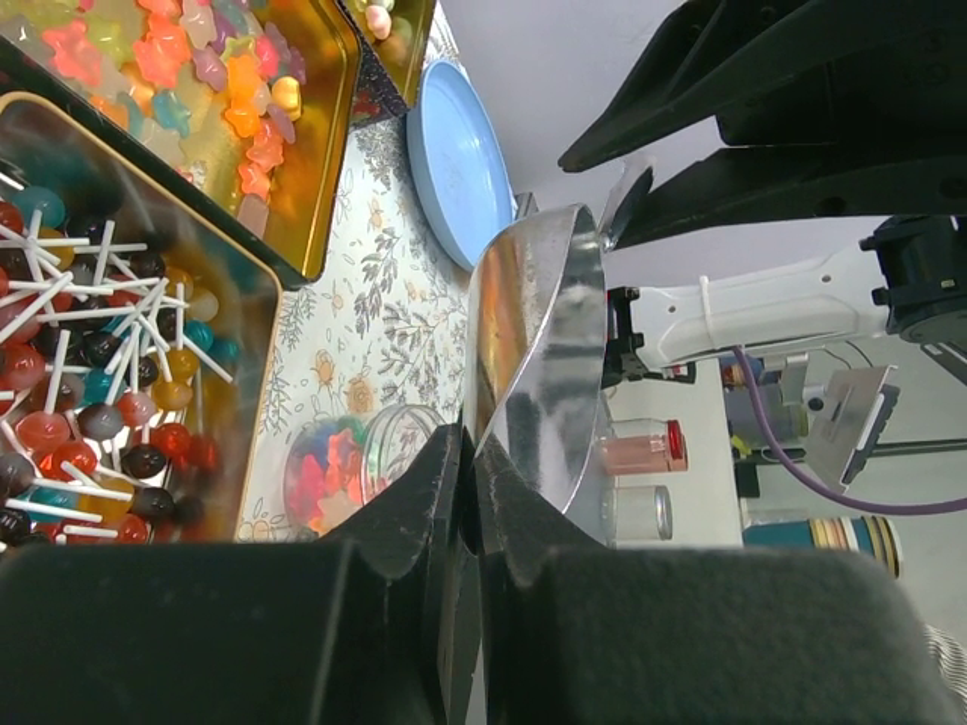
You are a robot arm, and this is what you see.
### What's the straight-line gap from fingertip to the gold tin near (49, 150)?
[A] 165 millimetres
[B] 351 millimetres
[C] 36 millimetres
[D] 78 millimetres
A

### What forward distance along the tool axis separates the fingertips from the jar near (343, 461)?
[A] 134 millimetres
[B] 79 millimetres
B

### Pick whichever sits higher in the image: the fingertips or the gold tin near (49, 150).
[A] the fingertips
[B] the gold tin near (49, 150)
B

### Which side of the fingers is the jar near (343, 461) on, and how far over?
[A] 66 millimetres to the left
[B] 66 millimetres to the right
A

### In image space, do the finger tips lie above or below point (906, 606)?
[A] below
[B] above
B

